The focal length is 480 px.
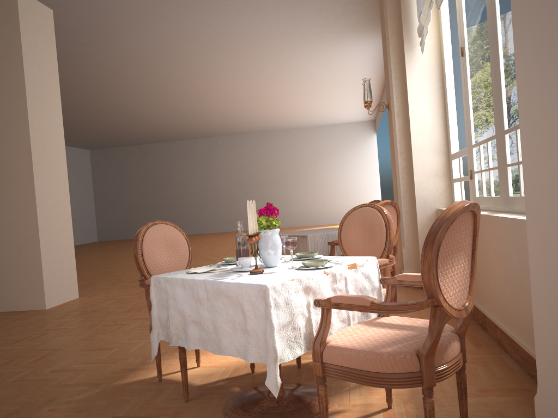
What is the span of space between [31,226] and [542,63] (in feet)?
18.1

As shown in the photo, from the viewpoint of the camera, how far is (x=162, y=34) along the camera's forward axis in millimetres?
8181

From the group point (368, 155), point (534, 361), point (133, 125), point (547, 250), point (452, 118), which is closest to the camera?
point (547, 250)

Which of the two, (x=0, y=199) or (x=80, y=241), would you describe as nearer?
(x=0, y=199)

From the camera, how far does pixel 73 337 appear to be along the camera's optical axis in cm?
404

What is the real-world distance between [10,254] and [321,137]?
15.2 meters

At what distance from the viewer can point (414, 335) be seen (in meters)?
1.83

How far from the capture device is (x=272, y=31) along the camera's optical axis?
847cm

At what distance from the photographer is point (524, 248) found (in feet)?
7.78

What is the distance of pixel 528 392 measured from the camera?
225 cm

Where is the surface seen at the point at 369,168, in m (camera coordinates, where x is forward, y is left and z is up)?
(19.20, -3.61, 1.83)

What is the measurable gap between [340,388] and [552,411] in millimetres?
1370

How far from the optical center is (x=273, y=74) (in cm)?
1124

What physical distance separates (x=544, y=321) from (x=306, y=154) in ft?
60.9

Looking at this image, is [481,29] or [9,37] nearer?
[481,29]

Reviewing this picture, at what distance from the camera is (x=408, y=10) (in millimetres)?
4788

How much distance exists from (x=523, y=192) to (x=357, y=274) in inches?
49.8

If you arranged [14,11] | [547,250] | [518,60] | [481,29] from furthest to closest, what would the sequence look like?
[14,11] → [481,29] → [518,60] → [547,250]

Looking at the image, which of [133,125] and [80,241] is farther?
[80,241]

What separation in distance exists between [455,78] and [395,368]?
3.34 m

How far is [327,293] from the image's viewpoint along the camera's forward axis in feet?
6.67

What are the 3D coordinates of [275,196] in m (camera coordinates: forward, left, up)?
(19.83, 0.15, 0.77)

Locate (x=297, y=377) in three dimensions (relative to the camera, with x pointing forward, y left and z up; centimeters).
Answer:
(268, -10, -91)
